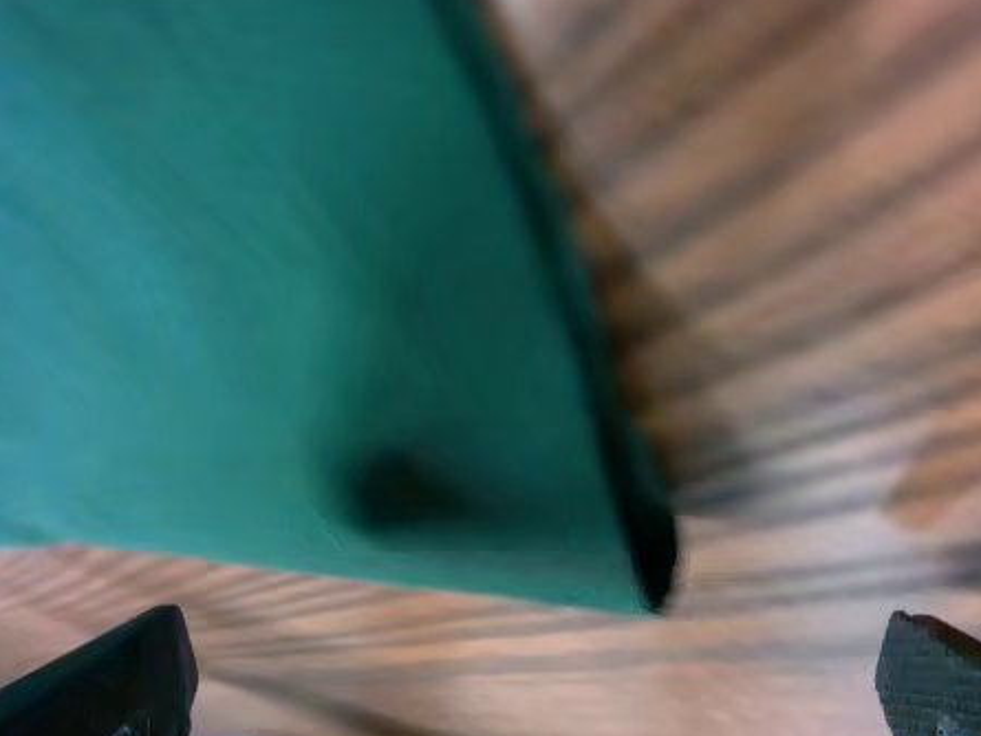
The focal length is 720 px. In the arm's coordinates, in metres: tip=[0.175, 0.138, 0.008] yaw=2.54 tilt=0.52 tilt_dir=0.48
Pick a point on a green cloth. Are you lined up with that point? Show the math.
Green cloth: at (230, 349)
Spot straight below the gripper: (584, 525)
Error right in the picture ~ -0.055 m
Error up in the picture ~ 0.018 m
Picture right, in the arm's axes = (cos(yaw), sin(yaw)) = (cos(2.54), sin(2.54)) = (-0.824, 0.566)
Picture up, in the arm's axes = (-sin(yaw), cos(yaw)) = (-0.566, -0.824)
Move = error right * picture right + error up * picture up = -0.055 * (-0.824, 0.566) + 0.018 * (-0.566, -0.824) = (0.035, -0.046) m
Goal = tip + move = (0.175, 0.138) + (0.035, -0.046) = (0.210, 0.092) m
Length of the move = sqrt(0.035**2 + (-0.046)**2) = 0.058 m
Lined up (within 0.02 m)? 0.058 >= 0.02, so no
